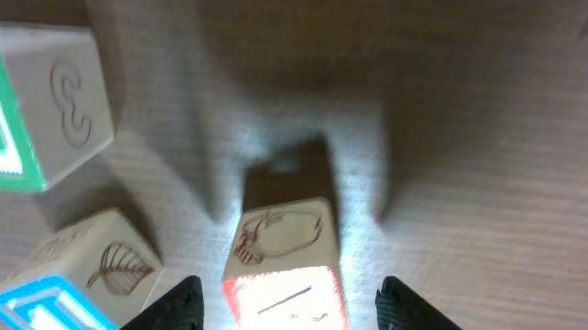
Laterally, the block at x=74, y=292 lies away from the gripper tips by 5.6 cm left.
The arm brings its fingertips to the small cube at x=281, y=284 by translating the gripper 0.0 cm left, 1.5 cm up and 1.1 cm back.
The block at x=74, y=292 is at a depth of 8.6 cm.
